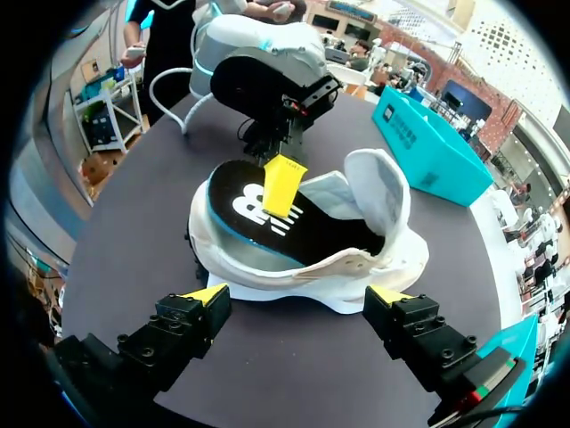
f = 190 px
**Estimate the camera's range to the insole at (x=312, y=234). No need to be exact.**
14 cm

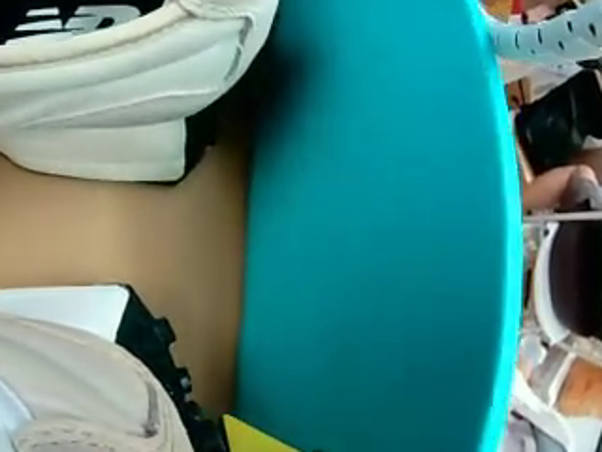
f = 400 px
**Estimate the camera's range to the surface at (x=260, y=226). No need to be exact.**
18 cm

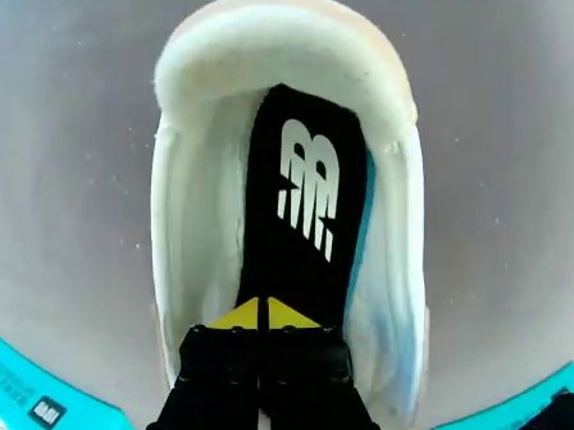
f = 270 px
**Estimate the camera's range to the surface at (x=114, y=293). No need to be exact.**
19 cm

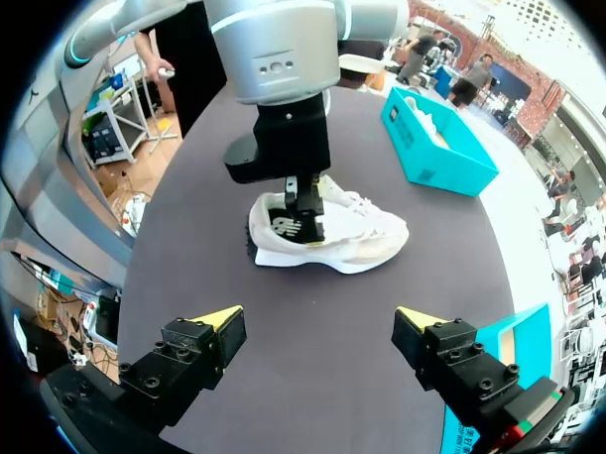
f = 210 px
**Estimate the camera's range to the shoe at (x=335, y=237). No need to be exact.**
30 cm

